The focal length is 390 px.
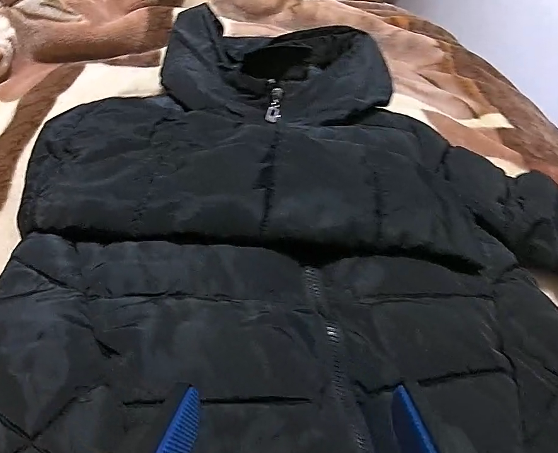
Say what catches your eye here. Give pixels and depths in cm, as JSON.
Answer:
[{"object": "black puffer jacket", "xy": [275, 259], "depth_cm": 28.8}]

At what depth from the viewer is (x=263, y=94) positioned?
42.4 centimetres

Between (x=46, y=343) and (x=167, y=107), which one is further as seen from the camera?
(x=167, y=107)

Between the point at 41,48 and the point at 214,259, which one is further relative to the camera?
the point at 41,48

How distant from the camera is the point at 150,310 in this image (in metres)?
0.227

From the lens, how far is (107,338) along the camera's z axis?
204mm

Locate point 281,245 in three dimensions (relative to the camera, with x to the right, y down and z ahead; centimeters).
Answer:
(0.2, 1.4, 29.1)

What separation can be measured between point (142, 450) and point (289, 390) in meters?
0.151

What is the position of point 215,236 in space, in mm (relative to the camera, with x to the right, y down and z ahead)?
(-46, 7, 279)

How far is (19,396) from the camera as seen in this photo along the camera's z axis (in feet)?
0.495

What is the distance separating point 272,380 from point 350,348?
60 mm

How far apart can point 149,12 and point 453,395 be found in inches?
28.50

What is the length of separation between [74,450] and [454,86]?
83.7 centimetres

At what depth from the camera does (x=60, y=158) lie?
0.290 meters

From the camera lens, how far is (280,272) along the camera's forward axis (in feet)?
0.922

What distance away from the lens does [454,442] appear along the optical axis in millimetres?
73

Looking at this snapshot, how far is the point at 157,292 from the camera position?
0.240 meters

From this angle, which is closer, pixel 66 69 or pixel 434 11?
pixel 66 69
